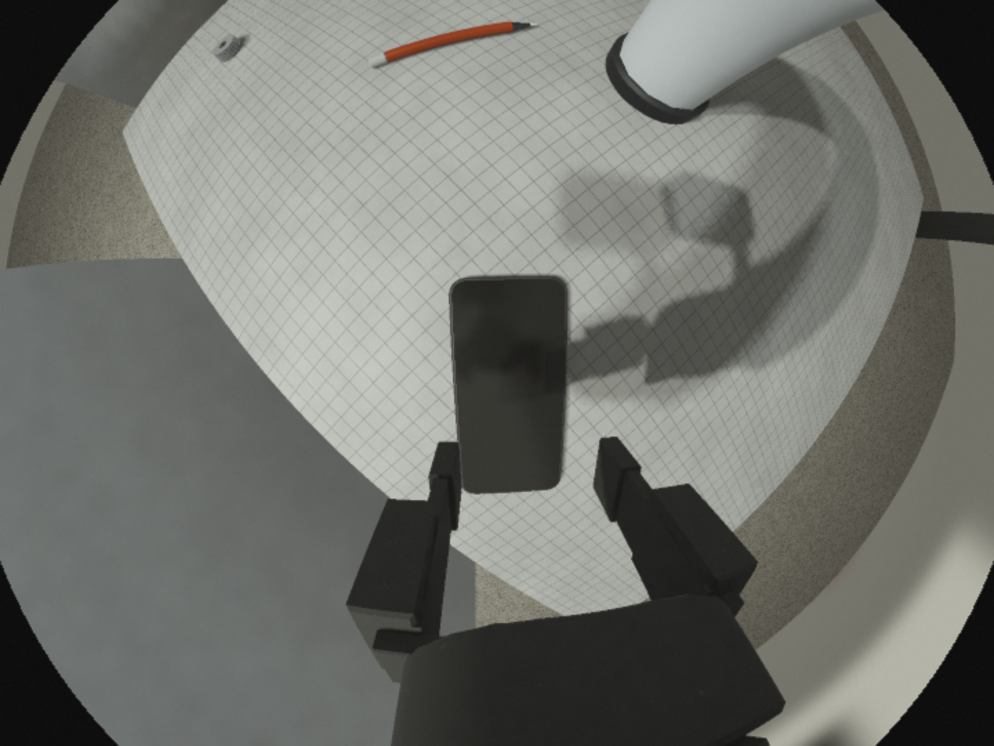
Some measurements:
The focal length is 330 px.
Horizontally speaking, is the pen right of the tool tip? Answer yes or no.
No

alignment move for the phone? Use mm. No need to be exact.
Left: 3 millimeters, then up: 12 millimeters

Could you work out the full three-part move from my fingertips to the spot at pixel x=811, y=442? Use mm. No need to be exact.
Right: 378 millimeters, then down: 78 millimeters, then forward: 103 millimeters

